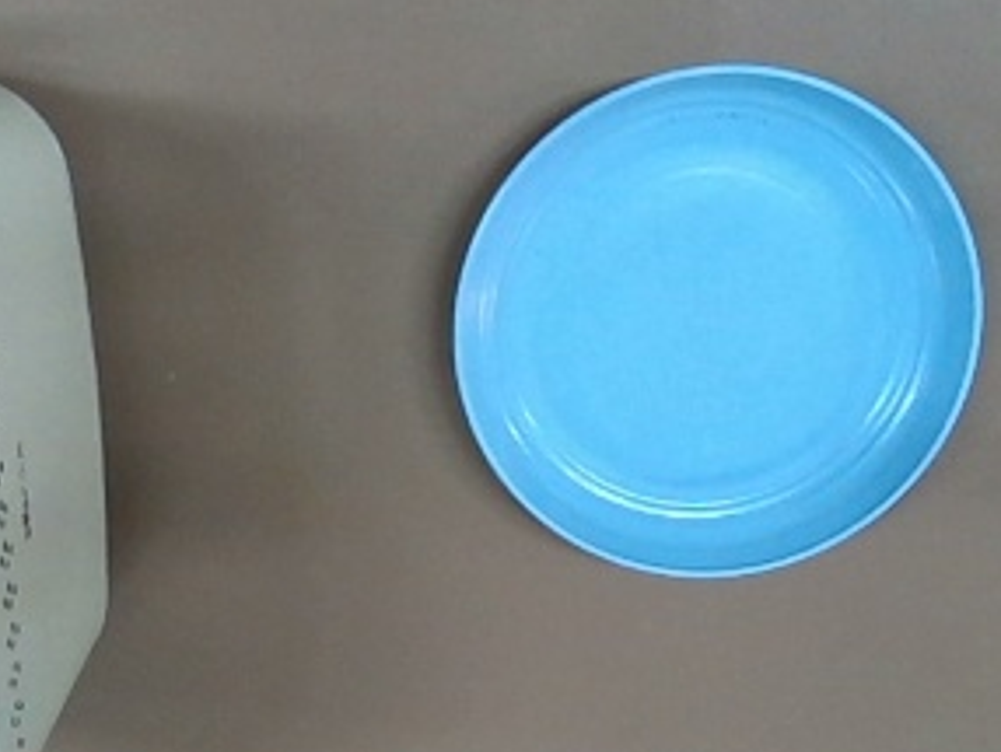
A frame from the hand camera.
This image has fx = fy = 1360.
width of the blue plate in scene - 200 millimetres.
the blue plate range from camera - 524 millimetres.
